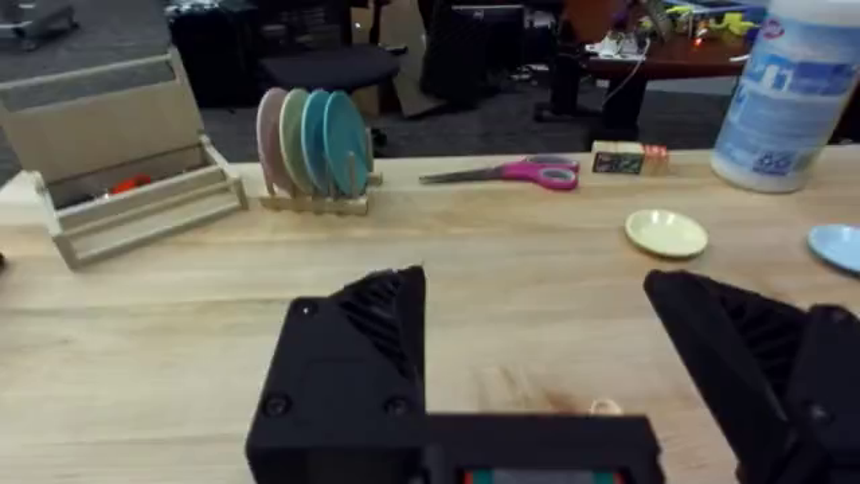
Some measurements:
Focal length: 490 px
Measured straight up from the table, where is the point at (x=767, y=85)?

4.8 in

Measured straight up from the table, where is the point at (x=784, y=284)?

0.0 in

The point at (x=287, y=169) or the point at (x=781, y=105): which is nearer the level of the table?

the point at (x=287, y=169)

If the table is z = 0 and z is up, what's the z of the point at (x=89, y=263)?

0.0 in

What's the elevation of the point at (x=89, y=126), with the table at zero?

3.5 in

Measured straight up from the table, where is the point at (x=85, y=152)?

2.5 in

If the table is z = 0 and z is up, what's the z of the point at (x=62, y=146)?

3.0 in

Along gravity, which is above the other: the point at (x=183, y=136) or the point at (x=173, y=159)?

the point at (x=183, y=136)

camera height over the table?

12.3 in

